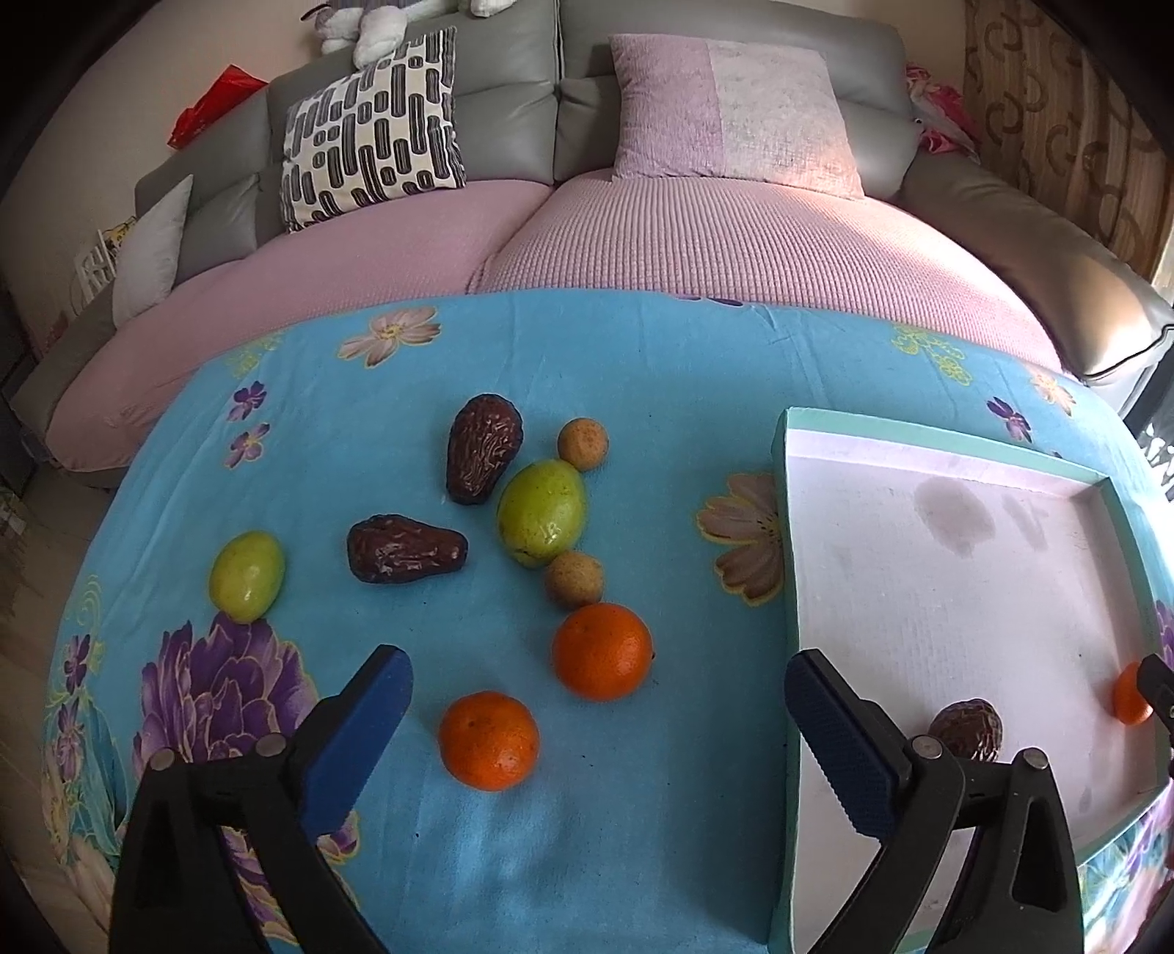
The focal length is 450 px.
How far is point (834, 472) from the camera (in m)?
0.21
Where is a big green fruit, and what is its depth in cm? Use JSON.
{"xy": [544, 501], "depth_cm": 18.3}
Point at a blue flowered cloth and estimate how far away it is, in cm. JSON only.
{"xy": [642, 836], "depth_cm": 13.0}
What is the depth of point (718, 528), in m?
0.20
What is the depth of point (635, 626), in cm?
15.4
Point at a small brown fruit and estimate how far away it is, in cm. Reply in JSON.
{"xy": [585, 439], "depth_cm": 21.5}
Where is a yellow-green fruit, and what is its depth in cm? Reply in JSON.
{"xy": [246, 577], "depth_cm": 17.3}
